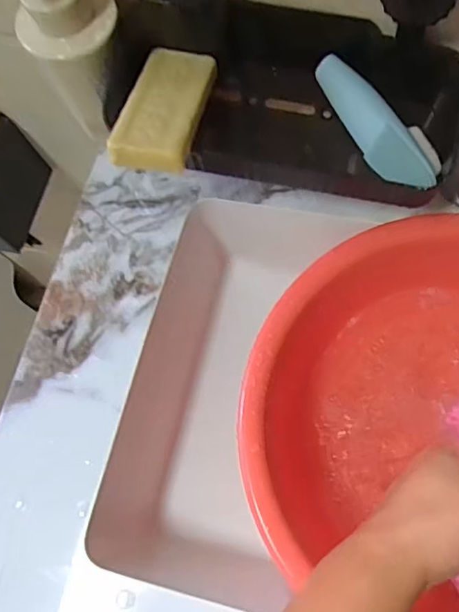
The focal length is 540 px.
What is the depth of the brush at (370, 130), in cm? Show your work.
Edges: (315, 71), (436, 185)
Real span across the view: about 13.1 cm
Span in the image = sqrt((436 - 315)^2 + (185 - 71)^2) = 166 px
Distance = focal length * real span / span in the image = 540 * 13.1 / 166 = 42.6 cm
